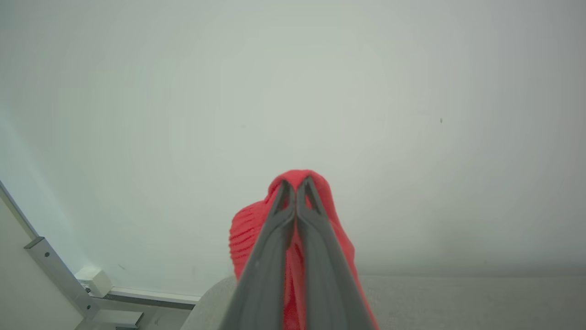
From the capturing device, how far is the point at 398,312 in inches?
12.89

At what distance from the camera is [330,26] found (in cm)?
34.7

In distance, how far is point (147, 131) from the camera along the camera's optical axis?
0.466 meters

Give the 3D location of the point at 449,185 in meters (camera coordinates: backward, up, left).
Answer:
(-0.418, -0.021, -0.302)

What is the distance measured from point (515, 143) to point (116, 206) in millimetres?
874

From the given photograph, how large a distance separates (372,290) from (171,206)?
472 mm

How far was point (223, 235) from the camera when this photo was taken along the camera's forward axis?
54.6cm

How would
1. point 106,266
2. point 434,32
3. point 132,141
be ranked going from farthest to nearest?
point 106,266, point 132,141, point 434,32

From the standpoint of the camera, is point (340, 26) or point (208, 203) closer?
point (340, 26)

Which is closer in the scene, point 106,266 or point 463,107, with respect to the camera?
point 463,107

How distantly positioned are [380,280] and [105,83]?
0.655m

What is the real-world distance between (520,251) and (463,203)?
0.190 meters

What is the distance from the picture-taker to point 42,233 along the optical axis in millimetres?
589

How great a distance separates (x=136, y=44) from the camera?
0.401m

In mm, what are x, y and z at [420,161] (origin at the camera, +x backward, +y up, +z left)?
(-409, 24, -238)

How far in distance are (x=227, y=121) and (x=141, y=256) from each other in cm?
49.1

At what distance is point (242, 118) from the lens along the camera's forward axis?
42.6 centimetres

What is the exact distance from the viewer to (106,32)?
401mm

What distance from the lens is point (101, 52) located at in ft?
1.365

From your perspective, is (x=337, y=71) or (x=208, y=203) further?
(x=208, y=203)

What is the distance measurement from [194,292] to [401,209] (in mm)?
618

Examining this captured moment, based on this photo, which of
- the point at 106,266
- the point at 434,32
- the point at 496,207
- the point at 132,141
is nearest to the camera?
the point at 434,32

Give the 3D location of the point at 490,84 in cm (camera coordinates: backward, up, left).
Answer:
(-34.4, 14.5, -32.0)
